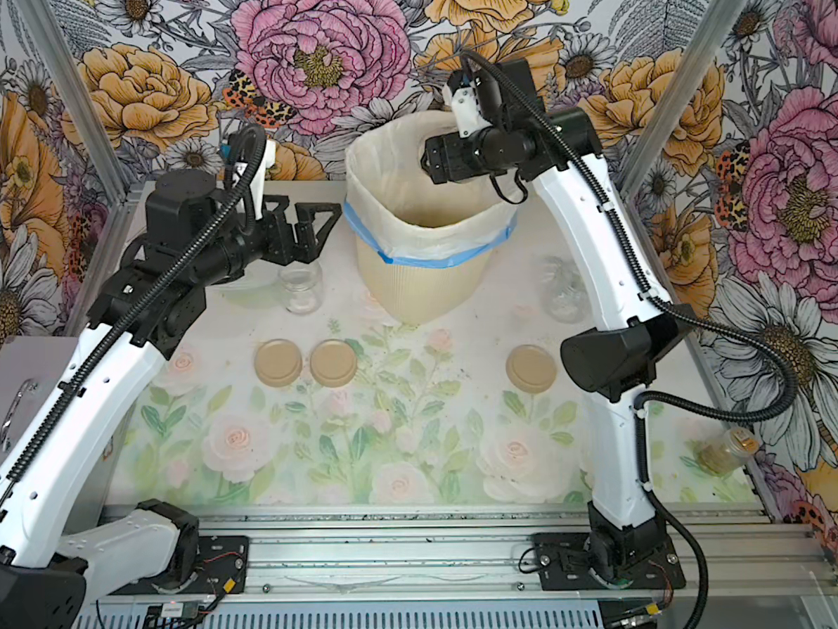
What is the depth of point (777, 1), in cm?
84.3
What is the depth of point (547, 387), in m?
0.924
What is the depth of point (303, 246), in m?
0.600
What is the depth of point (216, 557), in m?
0.754
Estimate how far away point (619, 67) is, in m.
1.048
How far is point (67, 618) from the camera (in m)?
0.434
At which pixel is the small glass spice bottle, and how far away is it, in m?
(726, 449), 0.789 m
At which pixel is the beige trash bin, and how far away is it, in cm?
(406, 293), 84.9 cm
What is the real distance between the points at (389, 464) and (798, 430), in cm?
62.0
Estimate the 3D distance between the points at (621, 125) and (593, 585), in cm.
86.9
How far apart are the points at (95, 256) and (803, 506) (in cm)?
134.6
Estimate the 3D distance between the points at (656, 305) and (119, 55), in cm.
98.5
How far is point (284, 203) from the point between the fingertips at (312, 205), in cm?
4.6
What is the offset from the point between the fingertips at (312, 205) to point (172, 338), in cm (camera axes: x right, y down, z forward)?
-11.7, 13.5, -18.6
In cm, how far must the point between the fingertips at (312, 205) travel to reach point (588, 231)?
32.7
